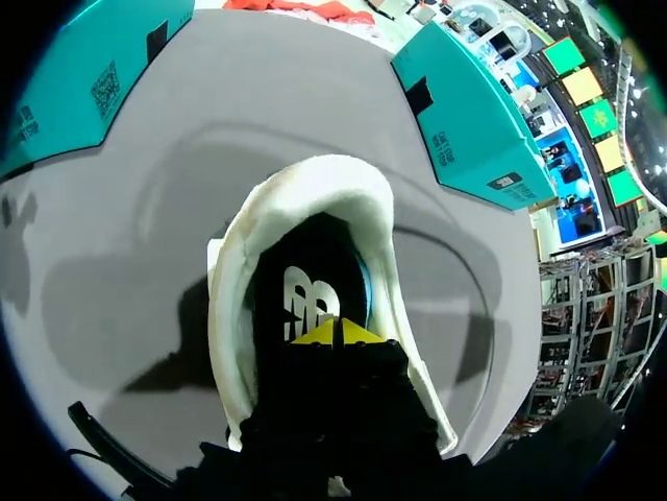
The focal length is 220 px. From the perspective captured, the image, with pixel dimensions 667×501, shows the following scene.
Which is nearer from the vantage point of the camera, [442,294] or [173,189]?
[173,189]

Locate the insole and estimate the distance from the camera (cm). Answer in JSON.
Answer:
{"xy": [304, 295], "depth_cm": 12.7}

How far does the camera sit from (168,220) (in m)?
0.13

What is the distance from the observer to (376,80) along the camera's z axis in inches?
11.29

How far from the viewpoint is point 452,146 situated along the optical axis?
0.811ft

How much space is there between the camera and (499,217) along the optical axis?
37.5 centimetres

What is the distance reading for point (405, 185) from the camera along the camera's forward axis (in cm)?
24.5

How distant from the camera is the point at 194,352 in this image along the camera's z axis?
116 millimetres

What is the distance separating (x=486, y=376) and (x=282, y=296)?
1.231ft

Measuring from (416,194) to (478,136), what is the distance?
0.12 m

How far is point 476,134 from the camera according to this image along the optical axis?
0.21m

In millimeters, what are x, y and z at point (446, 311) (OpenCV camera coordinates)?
(132, 85, 232)

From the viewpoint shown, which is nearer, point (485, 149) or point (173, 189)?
point (173, 189)

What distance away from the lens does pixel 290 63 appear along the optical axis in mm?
216

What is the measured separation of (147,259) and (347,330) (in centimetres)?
14.4

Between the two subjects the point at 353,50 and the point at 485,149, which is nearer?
the point at 485,149

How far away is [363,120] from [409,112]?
0.12 meters

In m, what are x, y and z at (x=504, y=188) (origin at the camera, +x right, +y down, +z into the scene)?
(0.288, -0.089, 0.289)
